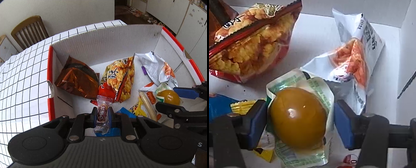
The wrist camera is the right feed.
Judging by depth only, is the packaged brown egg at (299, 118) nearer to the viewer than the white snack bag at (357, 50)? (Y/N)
Y
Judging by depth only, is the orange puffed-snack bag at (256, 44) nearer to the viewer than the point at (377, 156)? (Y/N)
N
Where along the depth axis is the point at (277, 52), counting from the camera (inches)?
8.5 inches
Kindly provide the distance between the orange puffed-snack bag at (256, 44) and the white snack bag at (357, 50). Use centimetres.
8.6 centimetres
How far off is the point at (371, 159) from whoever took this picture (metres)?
0.067 metres
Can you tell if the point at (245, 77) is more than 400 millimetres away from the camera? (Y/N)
N
